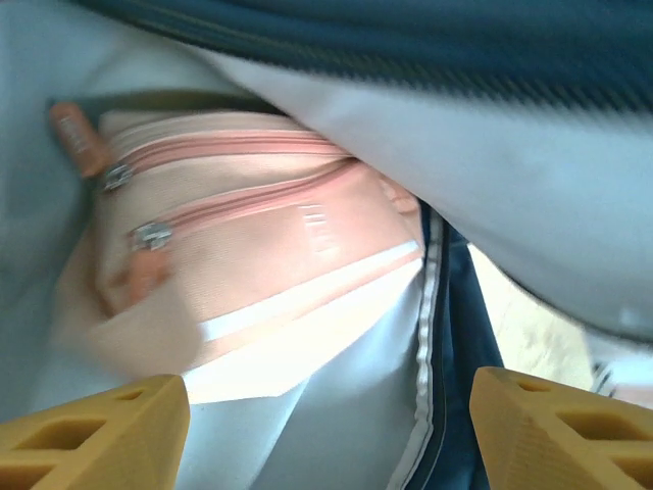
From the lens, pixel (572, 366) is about 56.6 centimeters away.
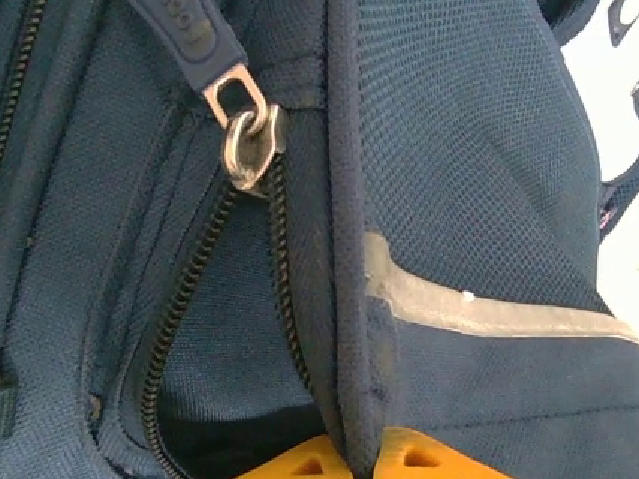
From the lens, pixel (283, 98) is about 8.8 centimeters away.
